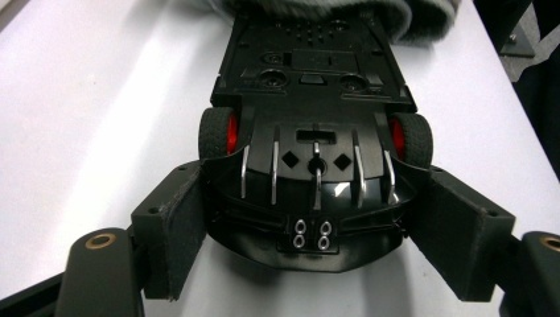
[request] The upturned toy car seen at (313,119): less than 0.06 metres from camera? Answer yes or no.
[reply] No.
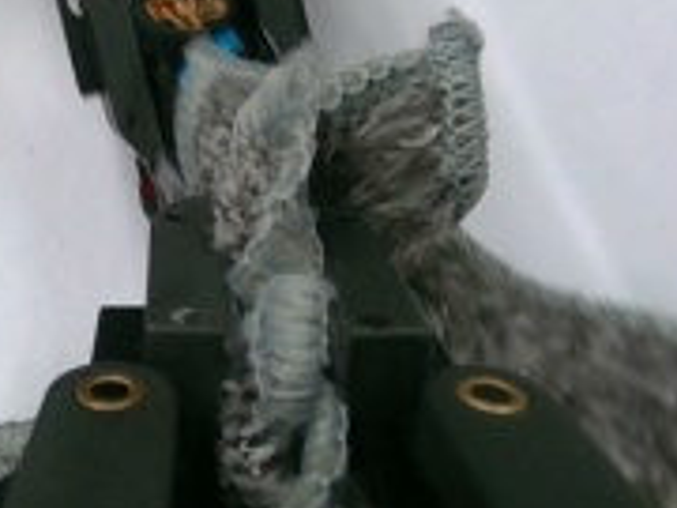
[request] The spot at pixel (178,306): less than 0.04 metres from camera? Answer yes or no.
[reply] No.
